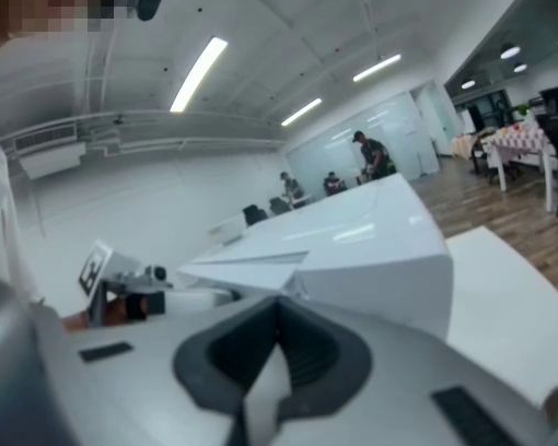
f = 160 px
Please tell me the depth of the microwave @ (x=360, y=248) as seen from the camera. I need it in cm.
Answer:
10.6
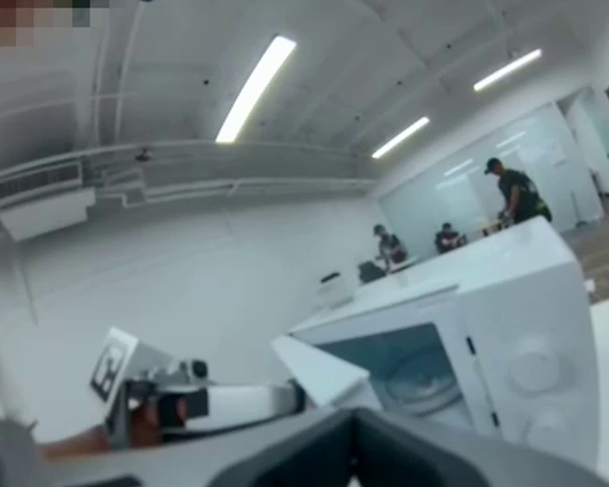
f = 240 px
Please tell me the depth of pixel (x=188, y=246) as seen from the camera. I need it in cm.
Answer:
319.6
